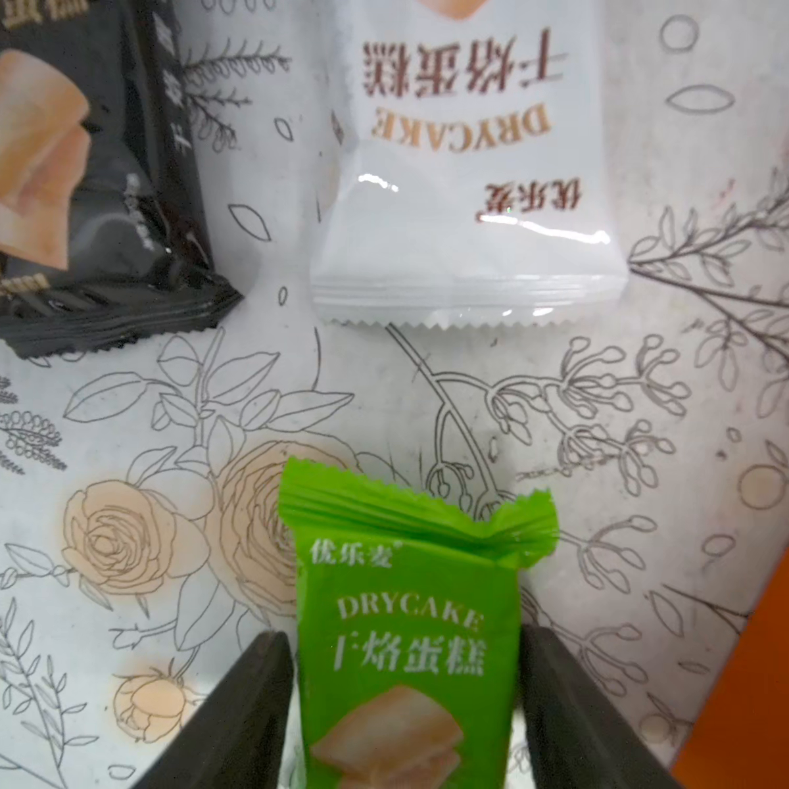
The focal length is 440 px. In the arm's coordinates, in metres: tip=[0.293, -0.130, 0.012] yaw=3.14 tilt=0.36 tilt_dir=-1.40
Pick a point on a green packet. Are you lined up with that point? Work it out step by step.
Green packet: at (410, 588)
Where the gripper would land: (396, 648)
Error right in the image ≈ 0.004 m
Error up in the image ≈ 0.019 m
Image right, in the arm's axes = (cos(yaw), sin(yaw)) = (cos(3.14), sin(3.14)) = (-1.000, 0.002)
Image up, in the arm's axes = (-sin(yaw), cos(yaw)) = (-0.002, -1.000)
Move = error right × image right + error up × image up = 0.004 × (-1.000, 0.002) + 0.019 × (-0.002, -1.000) = (-0.004, -0.019) m
Goal = tip + move = (0.293, -0.130) + (-0.004, -0.019) = (0.289, -0.149) m
Distance to move = √((-0.004)² + (-0.019)²) = 0.019 m
Lined up (within 0.02 m)? 0.019 < 0.02, so yes
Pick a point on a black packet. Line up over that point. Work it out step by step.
Black packet: at (66, 170)
Where the gripper would land: (396, 648)
Error right in the image ≈ -0.054 m
Error up in the image ≈ 0.088 m
Image right, in the arm's axes = (cos(yaw), sin(yaw)) = (cos(3.14), sin(3.14)) = (-1.000, 0.002)
Image up, in the arm's axes = (-sin(yaw), cos(yaw)) = (-0.002, -1.000)
Move = error right × image right + error up × image up = -0.054 × (-1.000, 0.002) + 0.088 × (-0.002, -1.000) = (0.054, -0.088) m
Goal = tip + move = (0.293, -0.130) + (0.054, -0.088) = (0.347, -0.218) m
Distance to move = √(0.054² + (-0.088)²) = 0.103 m
Lined up before moving (within 0.02 m)? 0.103 ≥ 0.02, so no
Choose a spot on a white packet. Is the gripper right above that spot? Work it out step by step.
White packet: at (461, 170)
Where the gripper would land: (396, 648)
Error right in the image ≈ 0.012 m
Error up in the image ≈ 0.086 m
Image right, in the arm's axes = (cos(yaw), sin(yaw)) = (cos(3.14), sin(3.14)) = (-1.000, 0.002)
Image up, in the arm's axes = (-sin(yaw), cos(yaw)) = (-0.002, -1.000)
Move = error right × image right + error up × image up = 0.012 × (-1.000, 0.002) + 0.086 × (-0.002, -1.000) = (-0.012, -0.086) m
Goal = tip + move = (0.293, -0.130) + (-0.012, -0.086) = (0.281, -0.216) m
Distance to move = √((-0.012)² + (-0.086)²) = 0.087 m
Lined up (within 0.02 m)? 0.087 ≥ 0.02, so no
